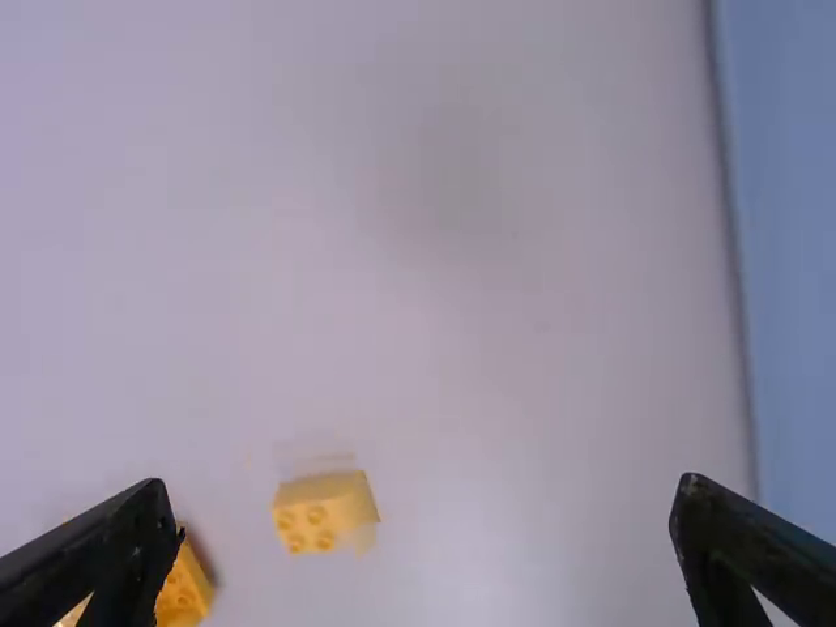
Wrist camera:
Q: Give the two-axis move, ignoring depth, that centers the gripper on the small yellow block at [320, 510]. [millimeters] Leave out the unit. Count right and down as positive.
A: -50, 123
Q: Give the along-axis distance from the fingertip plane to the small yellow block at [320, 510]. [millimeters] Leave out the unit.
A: 117
